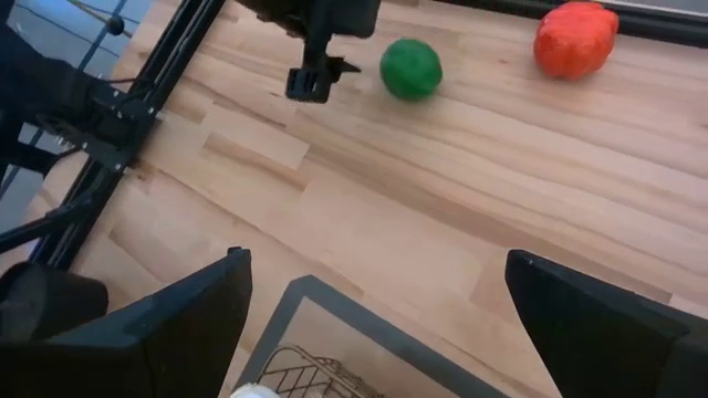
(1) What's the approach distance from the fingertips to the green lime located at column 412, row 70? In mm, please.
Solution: 345 mm.
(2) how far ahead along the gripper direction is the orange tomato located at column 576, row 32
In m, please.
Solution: 0.298 m.
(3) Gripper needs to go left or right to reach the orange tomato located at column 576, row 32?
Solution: Right.
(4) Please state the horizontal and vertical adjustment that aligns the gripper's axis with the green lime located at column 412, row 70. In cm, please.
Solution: Right 5.8 cm, up 5.4 cm.
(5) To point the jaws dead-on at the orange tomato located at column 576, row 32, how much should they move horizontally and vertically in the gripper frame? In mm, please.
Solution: Right 215 mm, up 90 mm.
